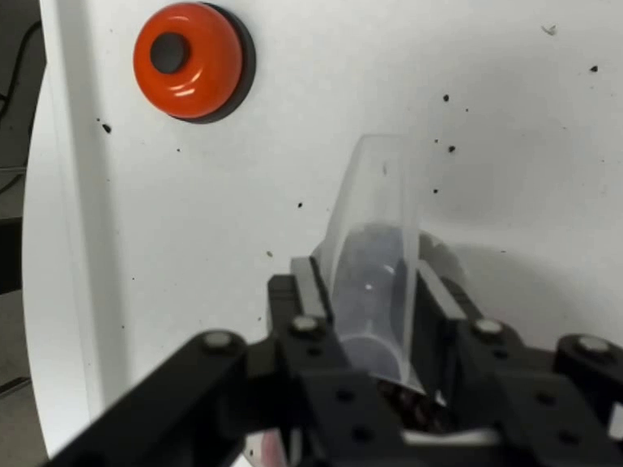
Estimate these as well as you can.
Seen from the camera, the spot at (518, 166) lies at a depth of 32 cm.
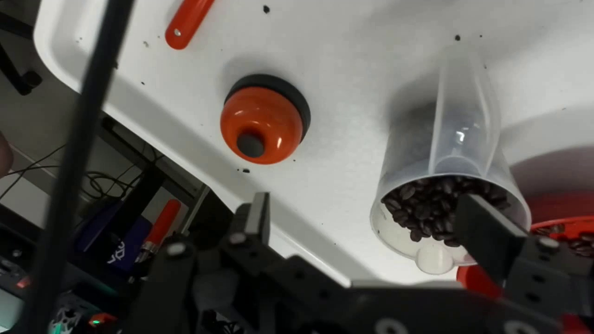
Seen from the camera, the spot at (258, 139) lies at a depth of 25 cm.
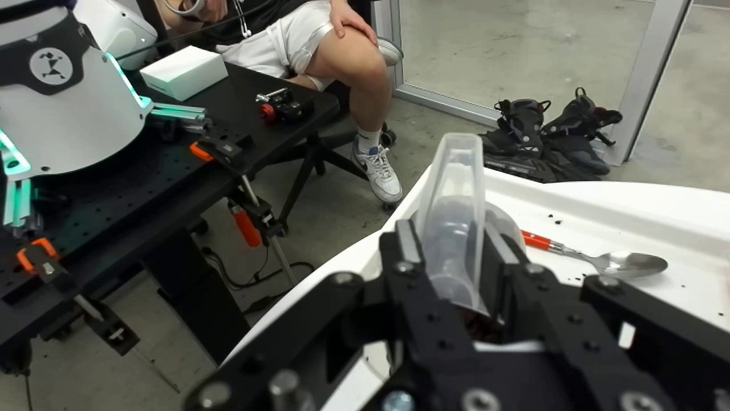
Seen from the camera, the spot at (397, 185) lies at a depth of 167 cm.
